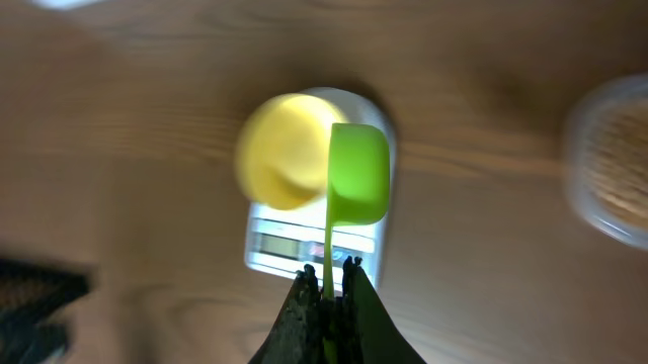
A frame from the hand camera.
Measured from the camera, the surface at (x=127, y=71) is 61 centimeters away.
The segment joining the surface at (x=532, y=100) and the surface at (x=278, y=198) has a length of 27 centimeters.
The distance from the camera to the surface at (x=532, y=100) is 32 centimeters.
Between the surface at (x=127, y=71) and the surface at (x=543, y=205), the distance is 68 centimeters.
Ranking the surface at (x=108, y=202) and the surface at (x=543, y=205) by depth, the farther comes out as the surface at (x=108, y=202).
Relative to the camera, the surface at (x=557, y=74) sits at a depth of 32 centimeters.
Seen from the camera, the surface at (x=565, y=176) lies at a depth of 30 centimeters.
